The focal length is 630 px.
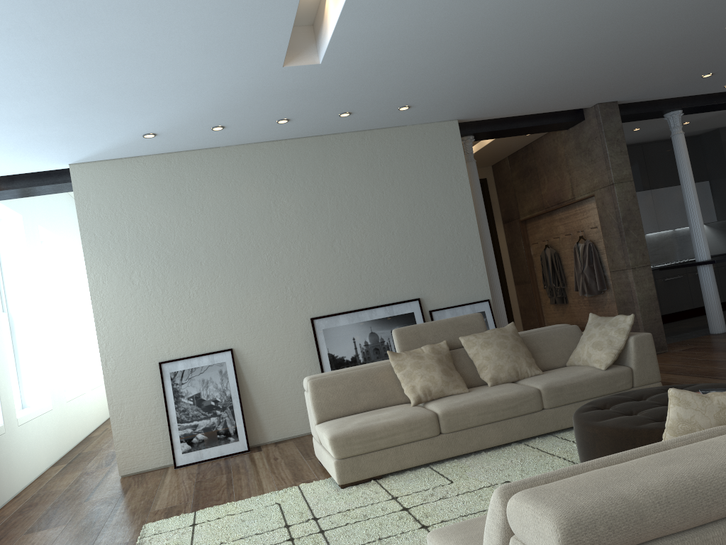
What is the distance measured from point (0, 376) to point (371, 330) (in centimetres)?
363

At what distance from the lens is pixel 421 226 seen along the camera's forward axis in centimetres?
675

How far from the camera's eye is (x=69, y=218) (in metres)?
10.6

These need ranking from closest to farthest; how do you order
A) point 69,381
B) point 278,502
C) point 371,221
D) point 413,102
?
1. point 278,502
2. point 413,102
3. point 371,221
4. point 69,381

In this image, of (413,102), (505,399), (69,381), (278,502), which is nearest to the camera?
(278,502)

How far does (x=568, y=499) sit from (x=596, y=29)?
456 cm

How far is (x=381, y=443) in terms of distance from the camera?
4.20 m

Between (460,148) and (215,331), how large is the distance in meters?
3.27

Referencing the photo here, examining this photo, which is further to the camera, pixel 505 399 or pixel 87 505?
pixel 87 505

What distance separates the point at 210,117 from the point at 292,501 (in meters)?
3.23

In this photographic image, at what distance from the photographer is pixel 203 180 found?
6.27 m

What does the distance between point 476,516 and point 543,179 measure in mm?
6409

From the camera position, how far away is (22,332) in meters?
7.65

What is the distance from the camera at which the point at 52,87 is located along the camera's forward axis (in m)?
4.23

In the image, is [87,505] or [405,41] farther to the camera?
[87,505]

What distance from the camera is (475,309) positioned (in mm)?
6776

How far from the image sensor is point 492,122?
736cm

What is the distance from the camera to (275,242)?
638 cm

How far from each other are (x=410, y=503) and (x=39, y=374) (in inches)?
230

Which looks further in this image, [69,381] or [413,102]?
[69,381]

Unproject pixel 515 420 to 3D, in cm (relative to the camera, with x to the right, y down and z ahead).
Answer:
(108, 104, 444)

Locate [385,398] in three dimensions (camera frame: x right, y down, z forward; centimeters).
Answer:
(17, 96, 477)

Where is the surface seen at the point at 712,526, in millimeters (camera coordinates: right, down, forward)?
(770, 558, 1383)
